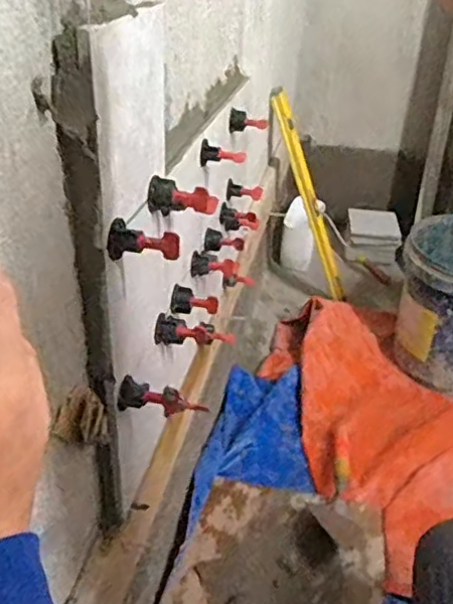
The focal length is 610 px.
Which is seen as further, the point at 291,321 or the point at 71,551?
the point at 291,321

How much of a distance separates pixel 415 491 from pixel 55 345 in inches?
34.37

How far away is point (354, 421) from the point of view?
1247mm

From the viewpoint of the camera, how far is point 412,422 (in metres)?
1.264

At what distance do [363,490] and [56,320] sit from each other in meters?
0.824

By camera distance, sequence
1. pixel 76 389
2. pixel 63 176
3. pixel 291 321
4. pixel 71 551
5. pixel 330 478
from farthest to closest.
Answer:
1. pixel 291 321
2. pixel 330 478
3. pixel 71 551
4. pixel 76 389
5. pixel 63 176

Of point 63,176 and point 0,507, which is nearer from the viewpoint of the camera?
point 0,507

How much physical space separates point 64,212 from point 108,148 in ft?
0.174

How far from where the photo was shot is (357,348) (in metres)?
1.437

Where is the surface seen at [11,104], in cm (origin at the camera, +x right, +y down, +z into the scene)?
(-11.7, -10.8, 34.2)

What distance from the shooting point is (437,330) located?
131.1 cm

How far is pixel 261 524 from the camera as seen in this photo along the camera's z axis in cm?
102.2

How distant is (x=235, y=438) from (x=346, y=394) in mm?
287

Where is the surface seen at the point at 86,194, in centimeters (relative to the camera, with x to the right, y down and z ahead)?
(-9.5, -7.3, 42.3)

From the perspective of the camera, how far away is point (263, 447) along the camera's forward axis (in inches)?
46.57

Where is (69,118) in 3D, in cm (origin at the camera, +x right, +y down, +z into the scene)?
(-9.8, -11.6, 39.1)

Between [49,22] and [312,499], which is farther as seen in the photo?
[312,499]

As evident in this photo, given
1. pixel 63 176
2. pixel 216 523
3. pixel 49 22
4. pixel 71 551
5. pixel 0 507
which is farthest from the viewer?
pixel 216 523

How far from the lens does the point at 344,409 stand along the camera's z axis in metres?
1.274

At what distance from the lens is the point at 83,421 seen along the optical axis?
49.9 centimetres

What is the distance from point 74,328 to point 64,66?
187mm

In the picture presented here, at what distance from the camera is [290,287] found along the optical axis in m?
1.728

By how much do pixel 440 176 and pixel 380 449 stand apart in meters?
0.936
